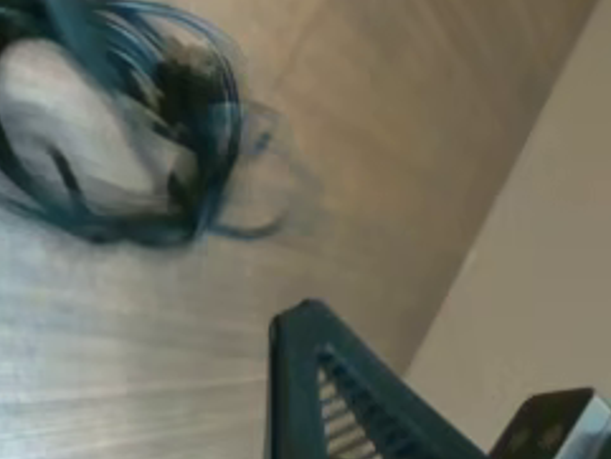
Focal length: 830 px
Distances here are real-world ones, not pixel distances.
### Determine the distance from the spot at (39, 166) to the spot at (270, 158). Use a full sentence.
Between the spot at (39, 166) and the spot at (270, 158), the distance is 14.9 cm.

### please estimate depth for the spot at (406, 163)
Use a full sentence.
From where the picture was taken, the spot at (406, 163) is about 57.9 cm away.

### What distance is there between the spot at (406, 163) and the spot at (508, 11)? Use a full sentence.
Going straight from the spot at (406, 163) to the spot at (508, 11) covers 14.7 cm.

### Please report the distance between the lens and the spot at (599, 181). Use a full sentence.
The range from the camera to the spot at (599, 181) is 78.9 cm.

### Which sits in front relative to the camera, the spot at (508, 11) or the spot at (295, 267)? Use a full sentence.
Between the spot at (295, 267) and the spot at (508, 11), the nearer to the camera turns out to be the spot at (295, 267).

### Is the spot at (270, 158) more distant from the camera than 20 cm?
yes

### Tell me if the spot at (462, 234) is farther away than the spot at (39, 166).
yes

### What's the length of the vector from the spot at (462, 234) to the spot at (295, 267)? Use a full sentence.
The 3D distance between the spot at (462, 234) and the spot at (295, 267) comes to 31.2 cm.

